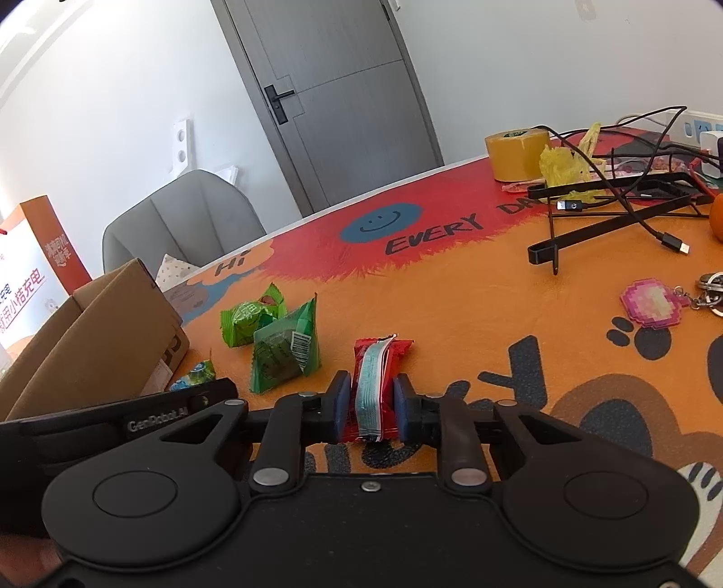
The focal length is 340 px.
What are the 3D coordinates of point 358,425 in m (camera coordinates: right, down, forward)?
(-0.005, 0.049, 0.123)

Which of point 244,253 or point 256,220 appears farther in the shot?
point 256,220

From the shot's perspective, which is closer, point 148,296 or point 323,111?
point 148,296

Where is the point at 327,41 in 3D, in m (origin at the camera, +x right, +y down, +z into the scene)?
(-0.233, -1.367, 1.405)

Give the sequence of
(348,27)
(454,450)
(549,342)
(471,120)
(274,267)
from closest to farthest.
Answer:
(454,450) < (549,342) < (274,267) < (471,120) < (348,27)

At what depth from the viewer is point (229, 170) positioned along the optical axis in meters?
1.627

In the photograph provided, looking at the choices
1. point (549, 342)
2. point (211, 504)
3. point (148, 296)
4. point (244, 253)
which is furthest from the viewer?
point (244, 253)

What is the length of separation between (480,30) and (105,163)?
2062 mm

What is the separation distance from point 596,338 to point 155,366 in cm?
30.8

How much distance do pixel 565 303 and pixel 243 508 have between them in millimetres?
194

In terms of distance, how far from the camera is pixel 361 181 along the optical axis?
1853mm

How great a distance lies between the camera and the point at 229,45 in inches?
51.44

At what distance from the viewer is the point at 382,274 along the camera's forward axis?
0.912 feet

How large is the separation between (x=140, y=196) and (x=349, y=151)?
1280mm

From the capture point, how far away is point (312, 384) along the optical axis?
20.0cm

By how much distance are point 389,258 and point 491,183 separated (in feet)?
0.571

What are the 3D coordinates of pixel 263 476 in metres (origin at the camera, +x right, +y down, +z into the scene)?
(-0.021, 0.034, 0.056)

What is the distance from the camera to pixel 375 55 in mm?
1486

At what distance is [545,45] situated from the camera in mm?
585

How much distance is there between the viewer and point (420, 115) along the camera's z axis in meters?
1.702

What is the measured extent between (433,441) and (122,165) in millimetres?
2203

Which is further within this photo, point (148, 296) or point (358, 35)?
point (358, 35)

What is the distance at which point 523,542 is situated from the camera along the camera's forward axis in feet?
0.125
